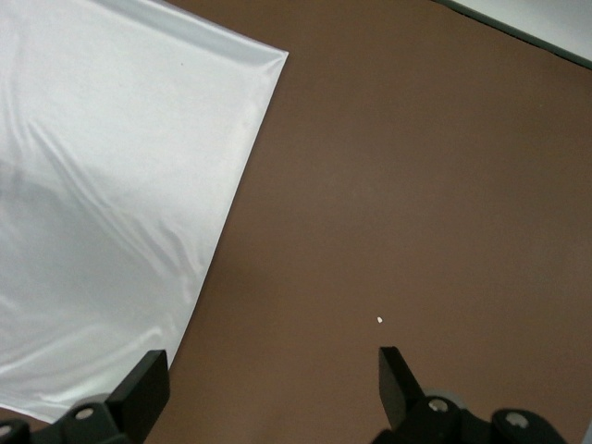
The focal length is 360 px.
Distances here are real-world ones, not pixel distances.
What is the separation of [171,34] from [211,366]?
0.539 meters

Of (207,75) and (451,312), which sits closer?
(207,75)

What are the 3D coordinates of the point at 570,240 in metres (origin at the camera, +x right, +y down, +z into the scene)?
(0.474, 0.029, 0.618)

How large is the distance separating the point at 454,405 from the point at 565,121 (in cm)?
68.3

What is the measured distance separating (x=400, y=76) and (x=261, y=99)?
0.231 meters

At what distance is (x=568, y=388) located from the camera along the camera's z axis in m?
0.637

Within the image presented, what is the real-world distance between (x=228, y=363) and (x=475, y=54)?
0.659m

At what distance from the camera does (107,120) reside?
55.7cm

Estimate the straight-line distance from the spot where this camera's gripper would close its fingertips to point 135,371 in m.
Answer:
0.060

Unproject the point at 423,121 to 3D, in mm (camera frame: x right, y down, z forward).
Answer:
(206, -168, 589)

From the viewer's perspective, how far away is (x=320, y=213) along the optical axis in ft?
1.934

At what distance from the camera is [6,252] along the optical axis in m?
0.561

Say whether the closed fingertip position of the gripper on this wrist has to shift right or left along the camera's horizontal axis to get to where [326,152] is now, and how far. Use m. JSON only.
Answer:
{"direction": "right", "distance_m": 0.056}

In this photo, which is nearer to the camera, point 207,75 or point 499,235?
point 207,75

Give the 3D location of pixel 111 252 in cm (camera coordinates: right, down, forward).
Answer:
(-30.0, 4.6, 57.1)

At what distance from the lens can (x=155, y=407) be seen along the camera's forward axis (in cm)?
13.6

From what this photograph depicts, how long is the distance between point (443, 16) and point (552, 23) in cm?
18.3

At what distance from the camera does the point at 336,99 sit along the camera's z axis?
578 mm

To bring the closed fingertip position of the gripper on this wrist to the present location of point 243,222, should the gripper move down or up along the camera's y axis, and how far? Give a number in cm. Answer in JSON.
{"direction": "up", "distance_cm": 6.1}

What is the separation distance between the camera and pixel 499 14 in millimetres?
582

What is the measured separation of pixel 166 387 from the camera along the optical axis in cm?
14.8

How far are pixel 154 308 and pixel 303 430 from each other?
0.329 metres

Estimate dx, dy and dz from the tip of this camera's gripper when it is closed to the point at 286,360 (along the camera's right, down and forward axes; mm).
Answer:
(-9, 171, 439)

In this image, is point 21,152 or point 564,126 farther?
point 564,126

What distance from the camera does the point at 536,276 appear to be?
2.030 feet
